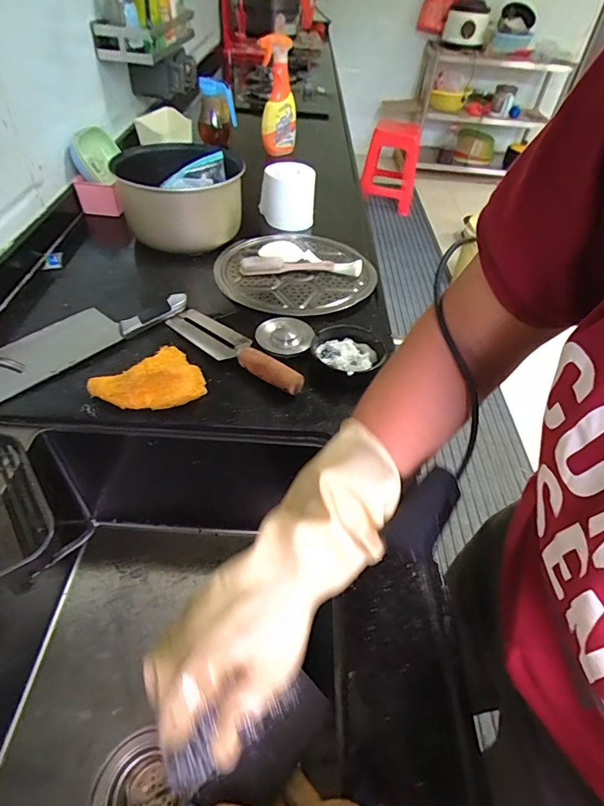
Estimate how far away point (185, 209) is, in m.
0.743
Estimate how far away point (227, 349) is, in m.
0.589
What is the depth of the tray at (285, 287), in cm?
78.0
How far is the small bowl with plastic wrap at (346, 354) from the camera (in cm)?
61.7
